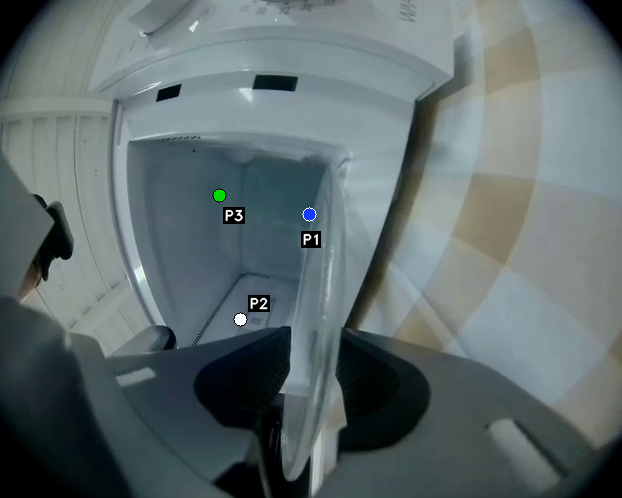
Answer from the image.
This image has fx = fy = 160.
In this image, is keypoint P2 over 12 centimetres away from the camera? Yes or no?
yes
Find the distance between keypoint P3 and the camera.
24.5 centimetres
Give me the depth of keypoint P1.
33.4 centimetres
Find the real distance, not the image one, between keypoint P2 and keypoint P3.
24.1 centimetres
